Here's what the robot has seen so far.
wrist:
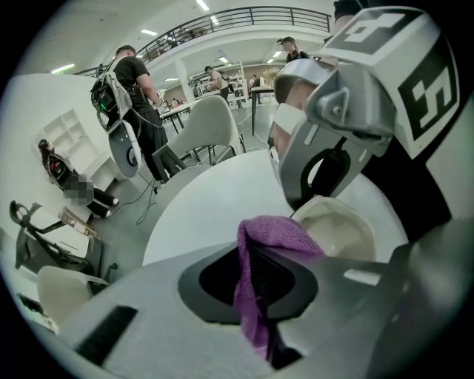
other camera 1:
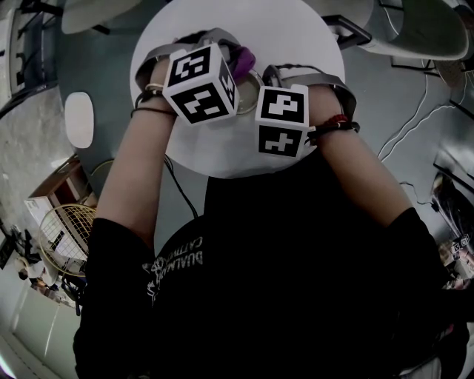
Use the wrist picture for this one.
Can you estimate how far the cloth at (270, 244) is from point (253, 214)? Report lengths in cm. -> My estimate is 8.0 centimetres.
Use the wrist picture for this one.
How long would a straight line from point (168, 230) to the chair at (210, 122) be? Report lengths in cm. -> Around 59.1 centimetres.
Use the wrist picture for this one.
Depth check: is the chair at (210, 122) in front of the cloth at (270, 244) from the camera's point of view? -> No
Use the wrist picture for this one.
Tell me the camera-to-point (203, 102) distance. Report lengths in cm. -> 51.5 centimetres, roughly.
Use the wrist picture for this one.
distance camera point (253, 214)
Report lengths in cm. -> Roughly 17.7 centimetres from the viewpoint.
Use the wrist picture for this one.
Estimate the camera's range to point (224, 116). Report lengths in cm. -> The depth is 52.0 centimetres.
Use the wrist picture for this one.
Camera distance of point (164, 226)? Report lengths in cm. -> Roughly 18.0 centimetres.
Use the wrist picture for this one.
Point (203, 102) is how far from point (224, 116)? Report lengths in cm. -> Just about 15.8 centimetres.
